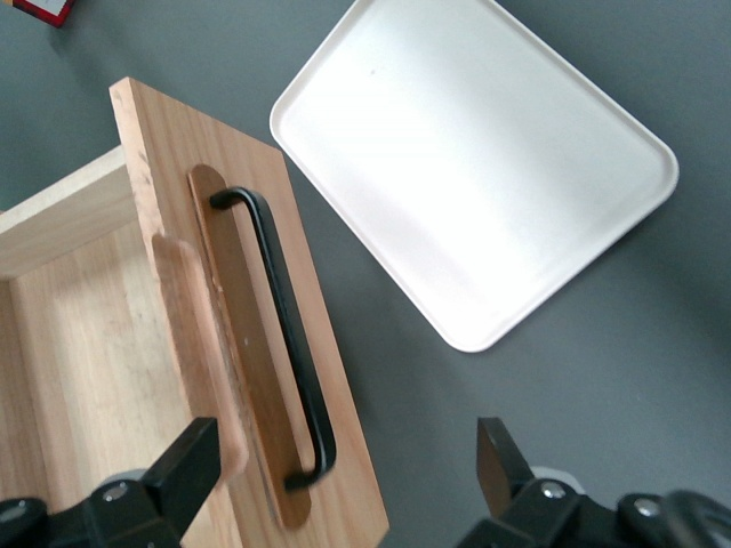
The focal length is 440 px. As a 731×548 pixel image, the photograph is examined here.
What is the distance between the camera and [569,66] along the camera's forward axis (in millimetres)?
419

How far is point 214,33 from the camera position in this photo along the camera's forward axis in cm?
58.9

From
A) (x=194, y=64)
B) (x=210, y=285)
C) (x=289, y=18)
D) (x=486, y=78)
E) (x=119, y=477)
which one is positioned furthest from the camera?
(x=194, y=64)

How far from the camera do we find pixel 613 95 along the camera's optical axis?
0.41m

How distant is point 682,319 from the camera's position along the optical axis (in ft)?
1.28

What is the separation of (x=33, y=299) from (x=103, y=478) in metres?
0.17

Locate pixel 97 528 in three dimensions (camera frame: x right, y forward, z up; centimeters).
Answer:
(-5.4, 8.7, -5.1)

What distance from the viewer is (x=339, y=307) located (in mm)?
521

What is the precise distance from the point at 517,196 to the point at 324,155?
0.23 metres

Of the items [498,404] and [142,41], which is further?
[142,41]

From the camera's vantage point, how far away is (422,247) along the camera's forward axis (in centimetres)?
48.1

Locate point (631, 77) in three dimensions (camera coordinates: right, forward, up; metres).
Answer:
(0.243, 0.407, 0.185)

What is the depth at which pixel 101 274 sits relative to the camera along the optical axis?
365mm

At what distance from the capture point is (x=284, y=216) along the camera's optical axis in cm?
32.0

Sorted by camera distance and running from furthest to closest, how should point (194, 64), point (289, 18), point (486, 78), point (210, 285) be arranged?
point (194, 64)
point (289, 18)
point (486, 78)
point (210, 285)

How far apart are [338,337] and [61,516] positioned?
42.2 cm

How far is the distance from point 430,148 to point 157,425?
0.37 meters

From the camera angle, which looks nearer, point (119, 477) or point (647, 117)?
point (119, 477)

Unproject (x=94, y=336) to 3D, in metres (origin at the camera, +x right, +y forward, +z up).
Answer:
(-0.233, 0.368, -0.052)

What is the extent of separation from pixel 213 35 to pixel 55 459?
53.2cm

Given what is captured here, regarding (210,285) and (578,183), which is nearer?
(210,285)

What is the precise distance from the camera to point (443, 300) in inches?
18.59

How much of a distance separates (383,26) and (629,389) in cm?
46.1
